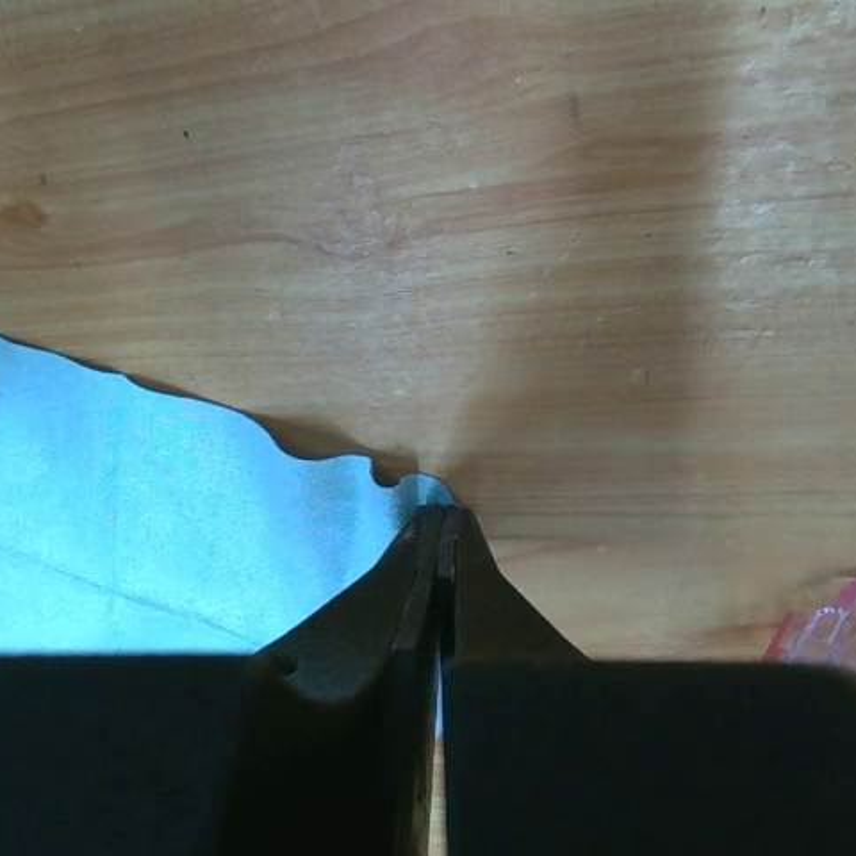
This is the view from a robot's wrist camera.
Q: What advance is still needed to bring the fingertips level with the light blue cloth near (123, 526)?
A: approximately 1.0cm
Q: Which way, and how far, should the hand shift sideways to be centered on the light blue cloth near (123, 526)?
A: left 7.2cm
